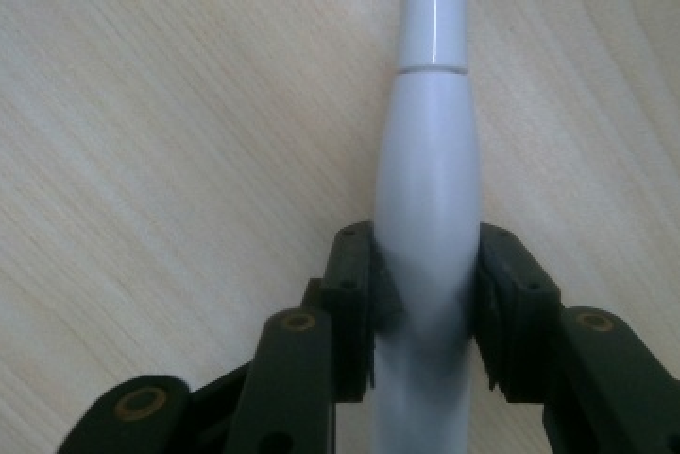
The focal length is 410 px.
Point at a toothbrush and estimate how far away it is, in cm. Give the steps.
Location: (425, 220)
Edges: (374, 226), (478, 227)
Size in pixels = √((478 − 374)² + (227 − 226)²) = 104 px
Actual size ≈ 2.2 cm
Depth = focal length × actual size / size in pixels = 410 × 2.2 / 104 = 8.7 cm
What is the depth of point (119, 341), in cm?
12.3
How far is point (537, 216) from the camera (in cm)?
11.9
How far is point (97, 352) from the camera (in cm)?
12.3
